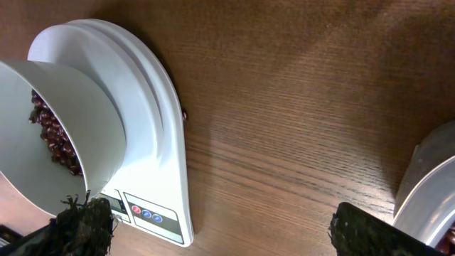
From the tips of the fingers, how far forward along the approach axis is the white bowl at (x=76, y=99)? Tell me briefly.
6.3 cm or so.
Could you work out the full three-part move from my fingertips to the white scale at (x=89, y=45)? Use a full sentence.
The move is 9.6 cm to the left, 5.7 cm up and 9.7 cm forward.
Where do I need to move, side to side and up and down, to be pointing at the white bowl? Tell me briefly.
Roughly 9.2 cm to the left and 2.8 cm up.
